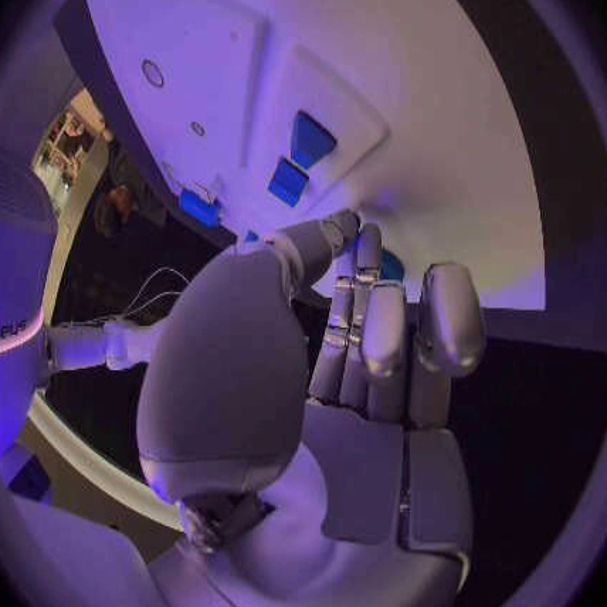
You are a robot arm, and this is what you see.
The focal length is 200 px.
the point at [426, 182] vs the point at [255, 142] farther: point at [255, 142]
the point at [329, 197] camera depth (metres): 0.136
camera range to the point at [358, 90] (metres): 0.062
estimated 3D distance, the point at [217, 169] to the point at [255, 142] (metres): 0.078
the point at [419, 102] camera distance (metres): 0.053
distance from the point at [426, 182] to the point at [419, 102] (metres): 0.038
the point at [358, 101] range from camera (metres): 0.065
